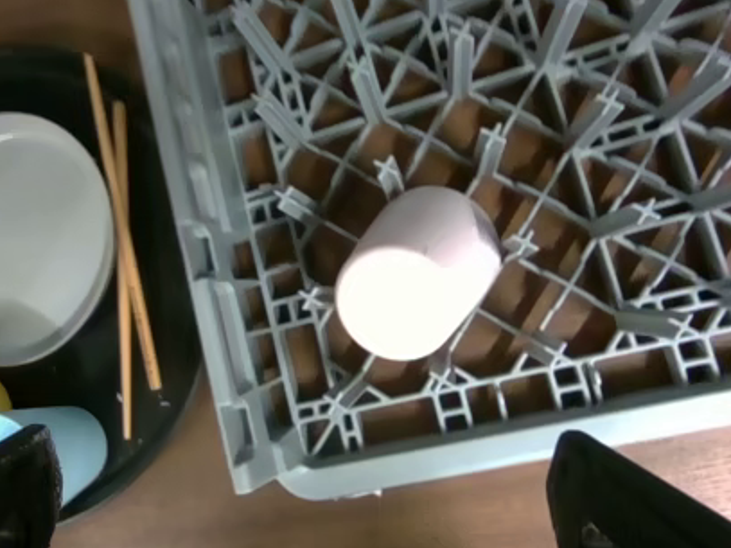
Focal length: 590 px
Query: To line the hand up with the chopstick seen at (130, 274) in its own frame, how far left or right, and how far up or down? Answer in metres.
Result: 0.117 metres to the left; 0.117 metres down
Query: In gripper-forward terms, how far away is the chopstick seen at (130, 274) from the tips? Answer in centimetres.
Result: 28.9 centimetres
